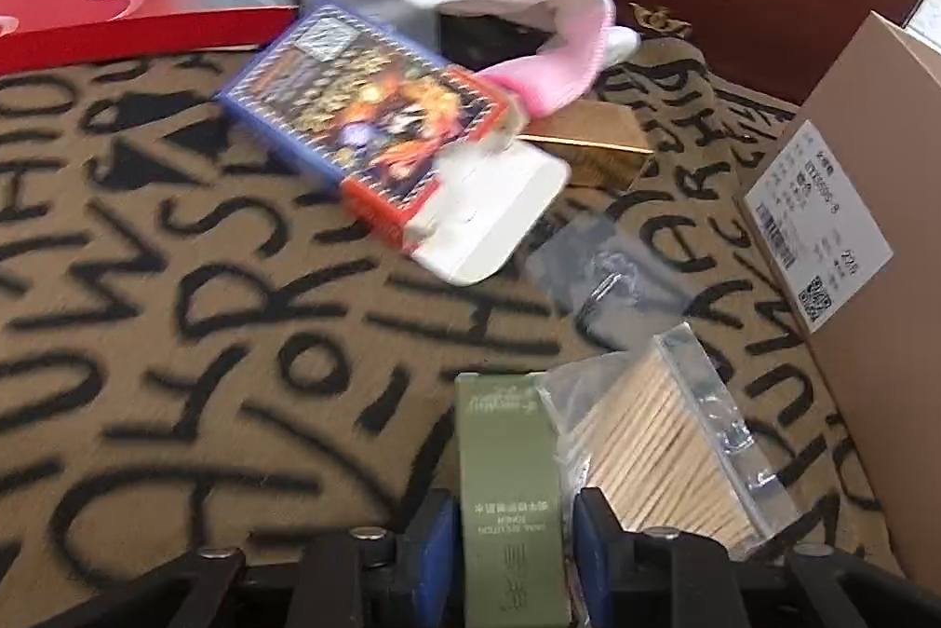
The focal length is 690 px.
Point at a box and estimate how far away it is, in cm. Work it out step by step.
Pixel: (505, 435)
Endpoints: (461, 507), (560, 502)
Span in the image = √((560 − 461)² + (507 − 502)²) = 99 px
True span ≈ 2.0 cm
Distance = focal length × true span ÷ span in the image = 690 × 2.0 ÷ 99 = 13.9 cm
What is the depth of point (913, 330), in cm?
23.1
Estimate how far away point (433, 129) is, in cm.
22.6
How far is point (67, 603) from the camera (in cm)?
12.2
